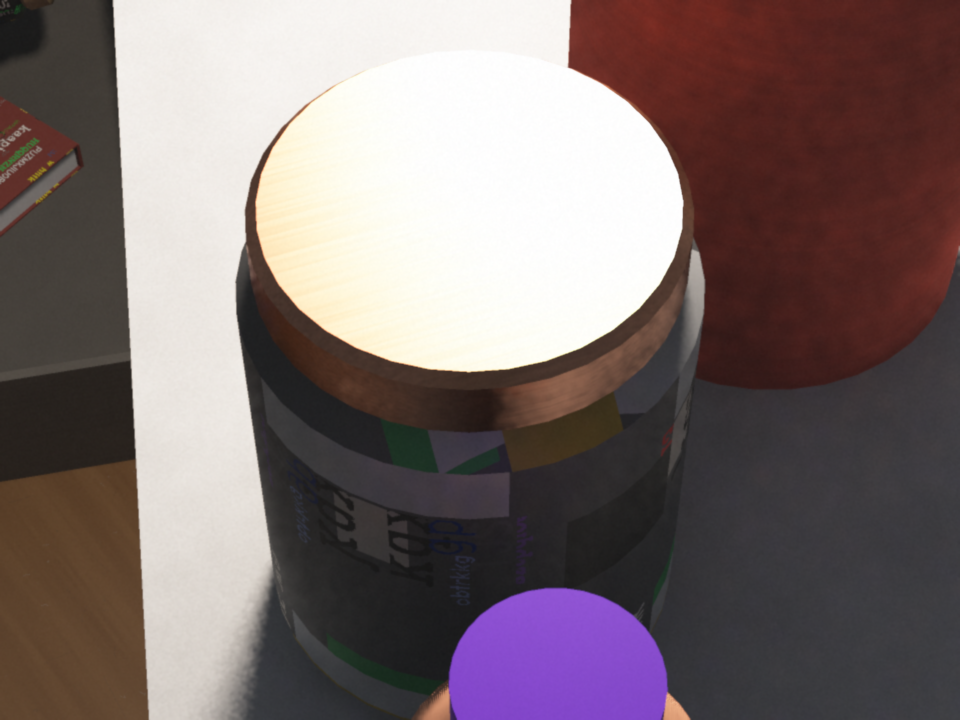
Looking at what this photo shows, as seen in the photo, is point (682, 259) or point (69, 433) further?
point (69, 433)

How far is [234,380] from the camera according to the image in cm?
46.3

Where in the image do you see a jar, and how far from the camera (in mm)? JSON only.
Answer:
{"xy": [465, 356], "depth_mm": 328}

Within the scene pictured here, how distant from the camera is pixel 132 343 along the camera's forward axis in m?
0.469

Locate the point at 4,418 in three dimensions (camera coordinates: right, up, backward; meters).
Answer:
(-0.215, -0.026, -0.987)

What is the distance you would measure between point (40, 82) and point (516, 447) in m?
0.889

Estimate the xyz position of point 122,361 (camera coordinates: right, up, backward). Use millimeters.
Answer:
(-159, -1, -973)

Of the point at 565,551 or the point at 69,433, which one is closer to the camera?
the point at 565,551

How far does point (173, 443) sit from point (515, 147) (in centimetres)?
13.1

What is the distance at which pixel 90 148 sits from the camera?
1149mm

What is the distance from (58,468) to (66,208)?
0.163m

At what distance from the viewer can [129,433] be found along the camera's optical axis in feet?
3.331

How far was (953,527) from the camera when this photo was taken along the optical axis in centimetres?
44.0

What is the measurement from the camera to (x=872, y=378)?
1.519 feet

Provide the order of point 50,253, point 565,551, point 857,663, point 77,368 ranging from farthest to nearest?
point 50,253
point 77,368
point 857,663
point 565,551

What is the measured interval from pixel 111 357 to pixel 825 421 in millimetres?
570

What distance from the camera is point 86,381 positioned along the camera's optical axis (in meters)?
0.979

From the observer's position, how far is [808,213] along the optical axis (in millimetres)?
417
